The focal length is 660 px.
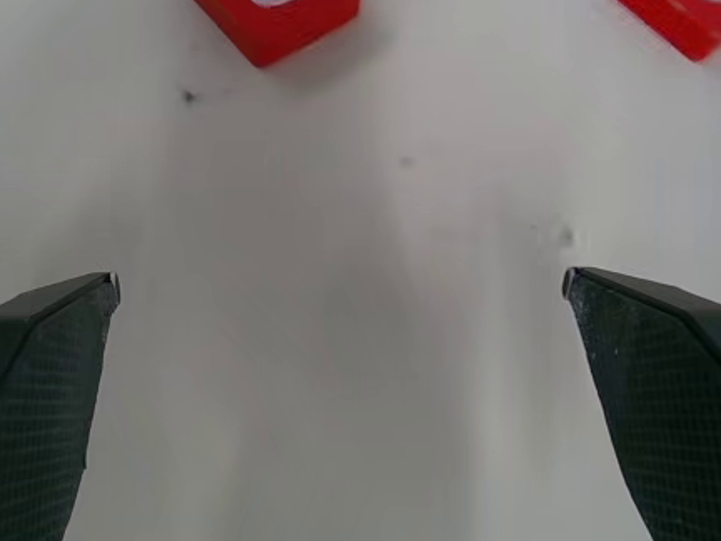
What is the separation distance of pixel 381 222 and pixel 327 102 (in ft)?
0.123

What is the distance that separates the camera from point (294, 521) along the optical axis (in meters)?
0.140

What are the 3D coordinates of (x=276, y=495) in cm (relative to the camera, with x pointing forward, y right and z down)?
(14.1, -1.8, 4.7)

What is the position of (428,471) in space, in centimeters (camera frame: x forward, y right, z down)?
(14.7, 1.4, 4.4)

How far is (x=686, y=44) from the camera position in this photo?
18.6 centimetres

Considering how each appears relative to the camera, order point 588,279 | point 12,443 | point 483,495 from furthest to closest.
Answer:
point 483,495
point 588,279
point 12,443

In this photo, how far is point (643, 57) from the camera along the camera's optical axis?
192 mm

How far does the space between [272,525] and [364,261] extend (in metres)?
0.063

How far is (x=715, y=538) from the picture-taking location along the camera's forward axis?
7.3 centimetres

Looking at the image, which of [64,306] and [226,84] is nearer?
[64,306]

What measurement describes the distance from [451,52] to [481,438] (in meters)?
0.106

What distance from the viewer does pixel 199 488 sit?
13.8 centimetres

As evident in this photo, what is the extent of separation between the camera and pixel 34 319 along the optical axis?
7.3 cm

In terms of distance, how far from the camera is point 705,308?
80 millimetres

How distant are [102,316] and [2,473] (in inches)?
1.46

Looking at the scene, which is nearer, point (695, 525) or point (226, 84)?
point (695, 525)

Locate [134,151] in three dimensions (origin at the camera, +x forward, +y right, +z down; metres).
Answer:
(0.163, -0.058, -0.030)

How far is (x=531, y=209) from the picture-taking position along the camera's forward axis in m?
0.171

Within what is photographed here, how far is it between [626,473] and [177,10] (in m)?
0.159

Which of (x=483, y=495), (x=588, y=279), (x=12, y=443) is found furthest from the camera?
(x=483, y=495)

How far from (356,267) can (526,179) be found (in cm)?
5.2

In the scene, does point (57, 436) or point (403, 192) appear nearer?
point (57, 436)

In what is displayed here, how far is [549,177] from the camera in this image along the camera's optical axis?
0.175 metres
